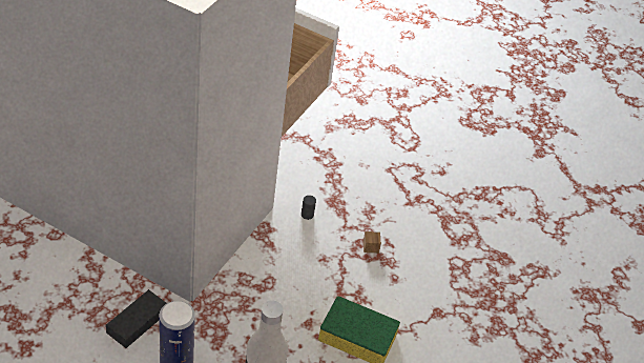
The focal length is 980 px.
What is the true 3D distance from the can seen at (177, 338) to the cube seen at (372, 242)?
1. 0.29 meters 2. 0.43 meters 3. 0.64 meters
2

Guess how far the bottle seen at (265, 362) is from the lens.
1. 0.61 meters 2. 0.40 meters 3. 1.41 meters 4. 0.92 meters
3

Camera-to-cube seen at (372, 242) range?
1. 14.48 meters 2. 1.74 meters 3. 7.15 meters 4. 3.53 meters
2

hey which is further back, the surface at (136, 60) or the sponge seen at (358, 330)
1. the sponge seen at (358, 330) 2. the surface at (136, 60)
1

Please compute the straight-line distance between the bottle seen at (265, 362) and the sponge seen at (358, 330).
1. 0.23 meters 2. 0.13 meters 3. 0.41 meters
1

The surface at (14, 163) — depth?
1. 5.25 meters 2. 2.95 meters 3. 1.66 meters 4. 0.93 meters
3

